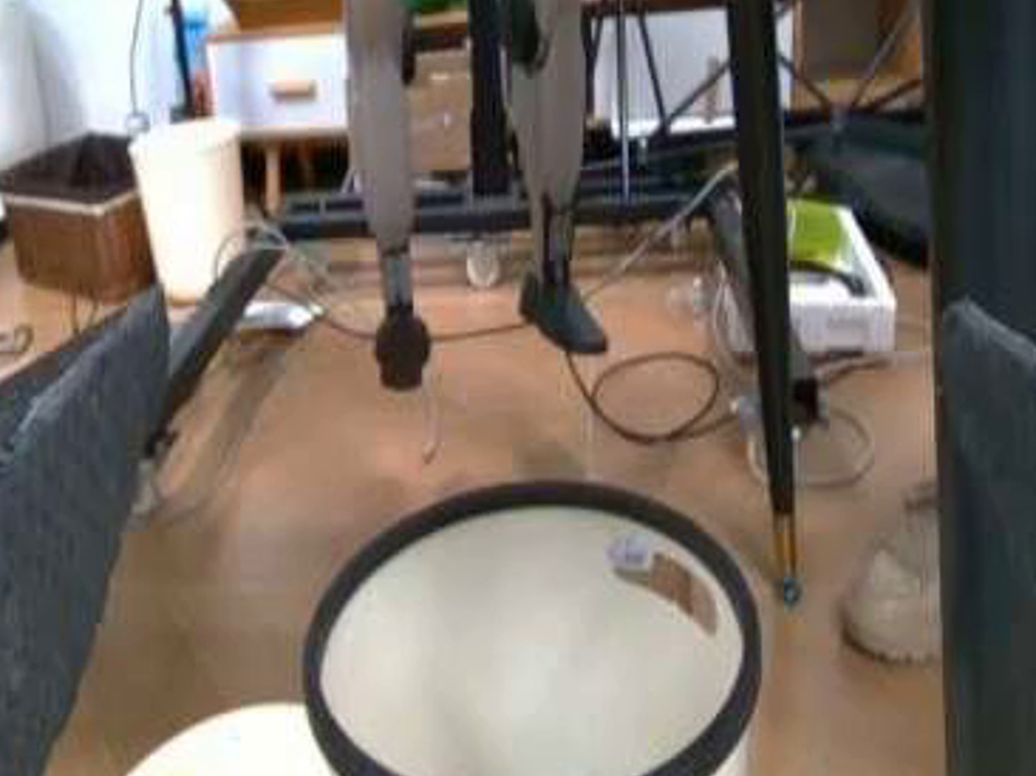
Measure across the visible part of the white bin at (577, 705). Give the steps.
Physical size ≈ 20.6 cm
Edges: (307, 705), (754, 705)
Apparent size = 754 - 307 = 447 px
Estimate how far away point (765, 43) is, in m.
0.955
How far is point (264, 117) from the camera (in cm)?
244.3
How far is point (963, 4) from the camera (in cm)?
28.5
